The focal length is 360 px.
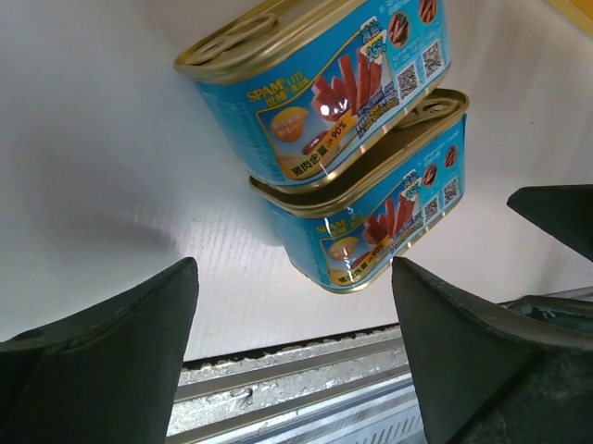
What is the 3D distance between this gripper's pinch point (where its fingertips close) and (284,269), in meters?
0.045

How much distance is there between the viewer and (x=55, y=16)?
10.8 cm

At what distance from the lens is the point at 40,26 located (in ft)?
0.350

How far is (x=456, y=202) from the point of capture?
0.579 ft

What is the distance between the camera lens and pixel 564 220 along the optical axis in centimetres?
21.1

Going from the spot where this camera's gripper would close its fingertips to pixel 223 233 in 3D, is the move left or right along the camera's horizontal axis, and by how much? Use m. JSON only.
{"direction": "left", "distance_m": 0.032}

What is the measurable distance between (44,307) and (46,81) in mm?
79

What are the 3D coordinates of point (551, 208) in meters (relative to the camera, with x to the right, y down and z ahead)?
(0.149, -0.008, 0.210)

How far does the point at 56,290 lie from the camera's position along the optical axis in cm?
13.2

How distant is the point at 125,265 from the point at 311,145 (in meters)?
0.089

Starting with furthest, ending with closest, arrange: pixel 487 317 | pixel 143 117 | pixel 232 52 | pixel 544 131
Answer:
pixel 544 131, pixel 143 117, pixel 232 52, pixel 487 317

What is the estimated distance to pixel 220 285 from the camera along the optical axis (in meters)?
0.172

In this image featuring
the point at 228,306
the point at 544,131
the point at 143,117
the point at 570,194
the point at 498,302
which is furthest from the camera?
the point at 498,302

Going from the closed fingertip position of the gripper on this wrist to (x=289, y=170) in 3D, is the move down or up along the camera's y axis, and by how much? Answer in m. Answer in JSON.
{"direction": "up", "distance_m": 0.036}

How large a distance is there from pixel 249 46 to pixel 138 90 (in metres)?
0.049

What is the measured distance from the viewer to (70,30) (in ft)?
0.364

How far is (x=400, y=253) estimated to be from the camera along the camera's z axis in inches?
6.42

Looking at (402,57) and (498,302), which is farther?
(498,302)

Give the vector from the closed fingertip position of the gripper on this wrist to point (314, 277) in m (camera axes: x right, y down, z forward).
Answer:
(0.009, 0.006, 0.010)

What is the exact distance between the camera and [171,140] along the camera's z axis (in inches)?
5.46

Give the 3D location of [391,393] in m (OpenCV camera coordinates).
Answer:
(0.077, 0.144, 0.300)

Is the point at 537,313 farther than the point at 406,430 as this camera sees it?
No

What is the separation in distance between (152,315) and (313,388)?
169mm

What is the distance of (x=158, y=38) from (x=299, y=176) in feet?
0.229

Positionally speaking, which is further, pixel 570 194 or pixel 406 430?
pixel 406 430

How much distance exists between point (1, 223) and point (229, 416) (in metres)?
0.150

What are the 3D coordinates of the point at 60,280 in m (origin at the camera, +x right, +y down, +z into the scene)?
(-0.088, 0.021, 0.131)
